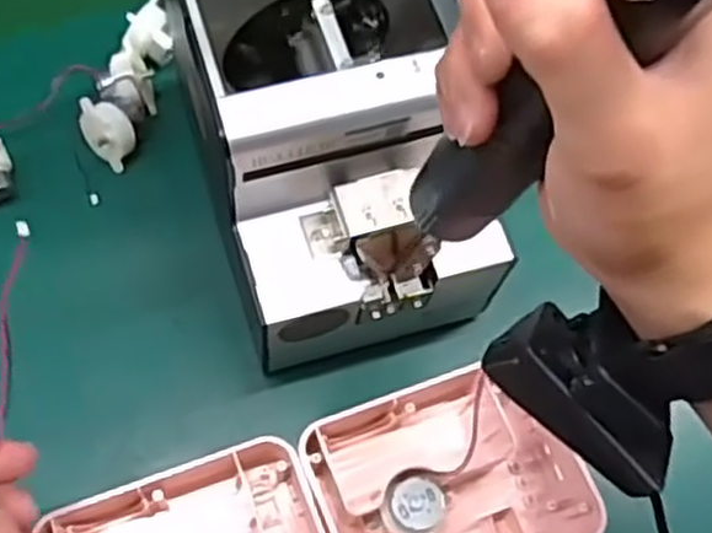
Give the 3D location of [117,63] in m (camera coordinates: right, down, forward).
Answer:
(-0.137, -0.116, 0.500)

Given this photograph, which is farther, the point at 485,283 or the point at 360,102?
the point at 485,283

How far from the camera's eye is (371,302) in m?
0.411

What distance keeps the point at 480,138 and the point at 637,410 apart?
4.13 inches

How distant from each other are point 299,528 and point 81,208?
0.716 feet

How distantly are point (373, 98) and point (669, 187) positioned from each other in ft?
0.553

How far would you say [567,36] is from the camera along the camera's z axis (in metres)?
0.203

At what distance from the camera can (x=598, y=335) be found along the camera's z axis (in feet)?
0.964

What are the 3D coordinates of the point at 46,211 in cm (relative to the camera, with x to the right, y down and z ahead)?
(-17.7, -3.1, 49.1)

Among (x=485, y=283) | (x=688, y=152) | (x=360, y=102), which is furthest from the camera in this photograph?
(x=485, y=283)

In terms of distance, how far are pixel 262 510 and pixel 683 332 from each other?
9.67 inches

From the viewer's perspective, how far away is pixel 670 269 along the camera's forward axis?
9.86 inches

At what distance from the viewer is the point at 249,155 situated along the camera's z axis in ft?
1.202

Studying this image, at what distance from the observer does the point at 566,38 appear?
0.665 feet

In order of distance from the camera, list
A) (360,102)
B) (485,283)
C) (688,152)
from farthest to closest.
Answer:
(485,283) > (360,102) > (688,152)

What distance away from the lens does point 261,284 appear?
0.402 meters

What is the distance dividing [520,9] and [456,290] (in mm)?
267

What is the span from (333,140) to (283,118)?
0.024 m

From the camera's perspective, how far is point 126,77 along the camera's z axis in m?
0.493

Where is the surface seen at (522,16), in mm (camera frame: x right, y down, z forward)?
(38, -57, 205)

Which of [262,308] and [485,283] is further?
[485,283]

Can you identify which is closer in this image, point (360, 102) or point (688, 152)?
point (688, 152)

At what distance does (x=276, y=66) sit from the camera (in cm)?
44.8
